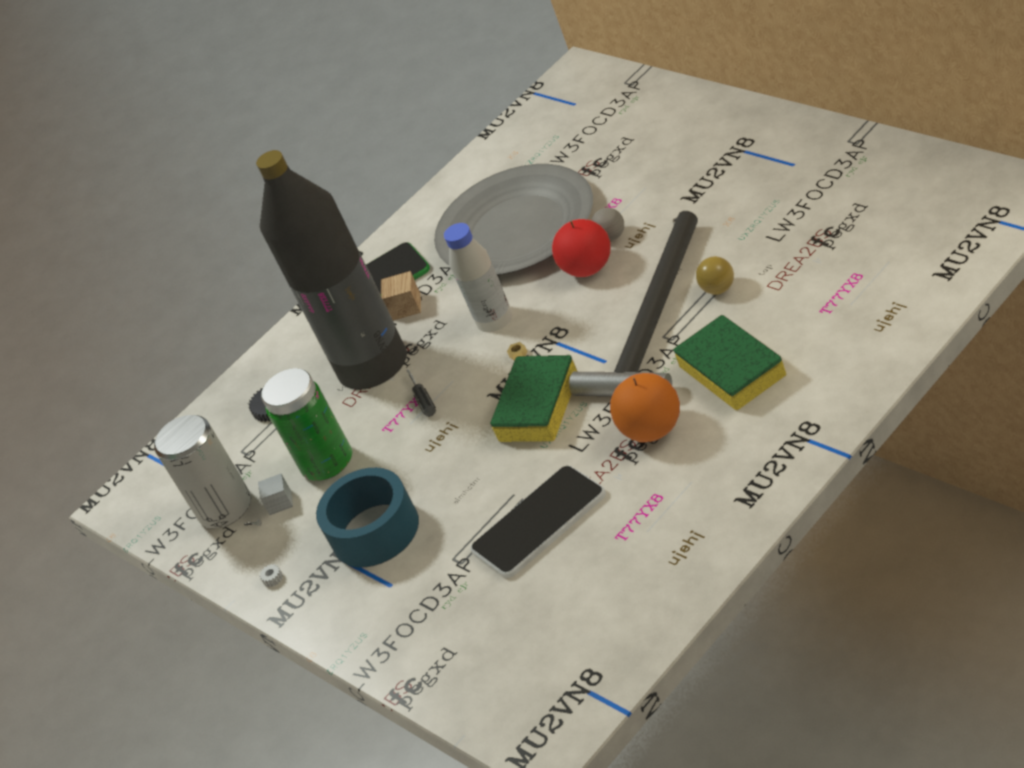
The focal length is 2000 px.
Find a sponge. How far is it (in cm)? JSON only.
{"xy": [533, 399], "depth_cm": 216.7}
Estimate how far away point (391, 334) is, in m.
2.30
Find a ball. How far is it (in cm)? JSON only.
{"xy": [715, 275], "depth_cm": 221.1}
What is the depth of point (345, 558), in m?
2.11
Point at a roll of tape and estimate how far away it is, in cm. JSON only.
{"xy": [376, 534], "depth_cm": 207.8}
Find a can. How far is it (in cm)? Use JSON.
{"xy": [202, 471], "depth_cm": 216.5}
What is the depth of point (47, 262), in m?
3.96
